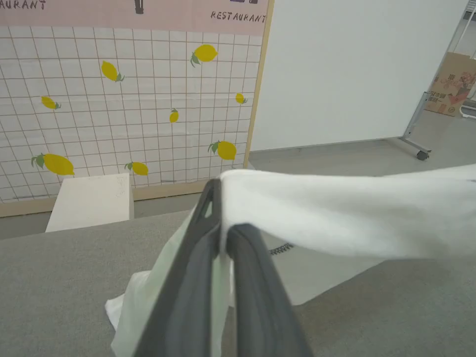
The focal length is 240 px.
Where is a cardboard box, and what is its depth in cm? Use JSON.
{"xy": [461, 68], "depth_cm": 191.0}
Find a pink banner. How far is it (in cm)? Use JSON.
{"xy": [223, 16], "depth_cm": 70.0}
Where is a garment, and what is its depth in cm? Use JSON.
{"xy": [342, 223], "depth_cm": 12.3}
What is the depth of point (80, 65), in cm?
66.6
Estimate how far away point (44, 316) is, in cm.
28.4
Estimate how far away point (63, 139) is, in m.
0.77
